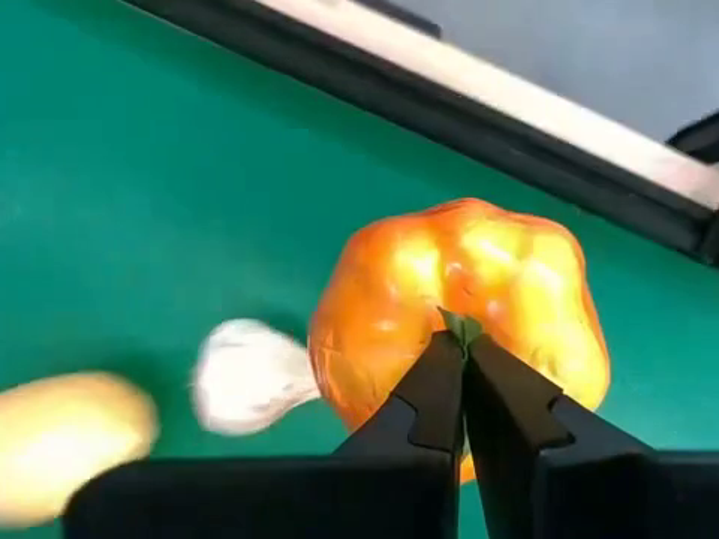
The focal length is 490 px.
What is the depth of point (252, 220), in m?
0.227
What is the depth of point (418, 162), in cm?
22.7
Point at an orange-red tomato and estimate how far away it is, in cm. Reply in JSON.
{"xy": [475, 259], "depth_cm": 11.5}
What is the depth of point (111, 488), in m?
0.036
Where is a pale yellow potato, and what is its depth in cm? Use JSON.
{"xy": [42, 434], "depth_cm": 17.7}
